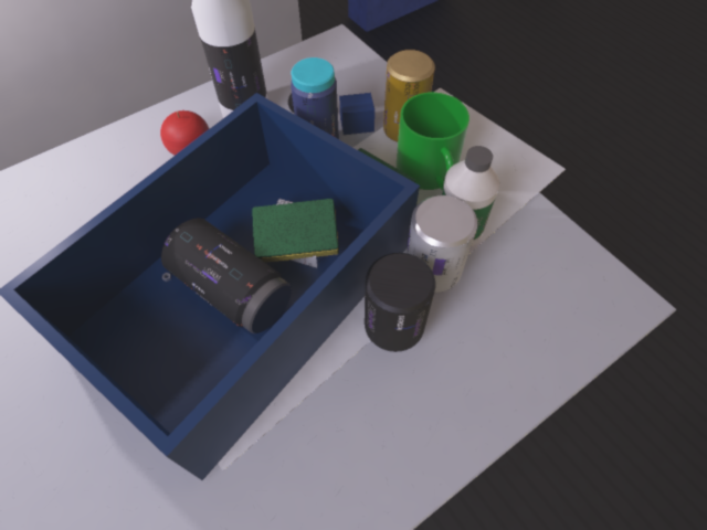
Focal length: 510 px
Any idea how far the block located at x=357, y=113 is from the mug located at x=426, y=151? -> Best guess: 15.2 cm.
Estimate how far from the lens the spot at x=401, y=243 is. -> Around 65.8 cm.
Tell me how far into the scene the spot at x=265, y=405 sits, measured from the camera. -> Maybe 57.1 cm.
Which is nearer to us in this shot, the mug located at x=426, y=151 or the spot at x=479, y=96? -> The mug located at x=426, y=151 is closer.
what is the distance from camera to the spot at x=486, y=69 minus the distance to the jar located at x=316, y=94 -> 166.4 cm farther.
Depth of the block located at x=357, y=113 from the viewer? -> 77.2 cm or so.
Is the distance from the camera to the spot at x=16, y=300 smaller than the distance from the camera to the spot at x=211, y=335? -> Yep.
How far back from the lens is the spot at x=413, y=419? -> Approximately 57.3 cm.
